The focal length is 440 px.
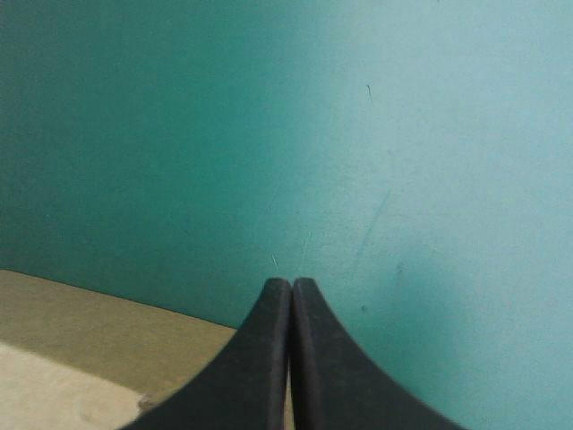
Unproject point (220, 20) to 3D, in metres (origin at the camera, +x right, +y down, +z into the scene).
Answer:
(-0.058, -0.154, 0.395)

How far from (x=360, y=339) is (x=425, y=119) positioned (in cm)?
16.9

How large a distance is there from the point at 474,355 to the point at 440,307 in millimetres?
36

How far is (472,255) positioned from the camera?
0.31 metres

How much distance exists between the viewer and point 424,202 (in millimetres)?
323

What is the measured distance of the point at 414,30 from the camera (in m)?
0.35

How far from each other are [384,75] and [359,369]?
304mm

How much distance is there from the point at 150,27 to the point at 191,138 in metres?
0.12

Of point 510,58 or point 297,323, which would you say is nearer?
point 297,323

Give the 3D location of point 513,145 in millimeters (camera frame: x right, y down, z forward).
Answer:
(161, -34, 314)

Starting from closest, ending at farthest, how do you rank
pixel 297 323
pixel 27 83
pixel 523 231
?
pixel 297 323 → pixel 523 231 → pixel 27 83

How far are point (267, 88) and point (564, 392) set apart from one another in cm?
30.2

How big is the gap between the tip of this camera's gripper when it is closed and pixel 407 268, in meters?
0.22

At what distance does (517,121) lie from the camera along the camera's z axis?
31.6 cm

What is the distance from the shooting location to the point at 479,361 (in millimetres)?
297

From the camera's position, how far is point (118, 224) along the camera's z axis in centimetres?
38.7

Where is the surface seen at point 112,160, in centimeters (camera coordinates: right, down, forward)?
(-15.6, -3.0, 39.9)

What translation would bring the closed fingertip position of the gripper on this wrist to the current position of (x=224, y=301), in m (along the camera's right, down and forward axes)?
(-0.050, 0.053, 0.230)

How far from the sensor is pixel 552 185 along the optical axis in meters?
0.30

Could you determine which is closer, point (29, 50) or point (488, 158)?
point (488, 158)

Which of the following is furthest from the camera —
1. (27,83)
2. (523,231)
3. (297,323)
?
(27,83)

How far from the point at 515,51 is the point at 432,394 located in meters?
0.25

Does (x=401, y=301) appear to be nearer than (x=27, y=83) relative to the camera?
Yes

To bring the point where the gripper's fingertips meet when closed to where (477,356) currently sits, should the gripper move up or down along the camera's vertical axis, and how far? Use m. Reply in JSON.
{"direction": "down", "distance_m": 0.077}

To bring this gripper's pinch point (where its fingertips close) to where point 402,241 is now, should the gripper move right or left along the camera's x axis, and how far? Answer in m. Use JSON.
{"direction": "right", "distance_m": 0.084}

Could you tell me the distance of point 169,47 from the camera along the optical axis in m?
0.40

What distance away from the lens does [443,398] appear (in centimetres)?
29.9
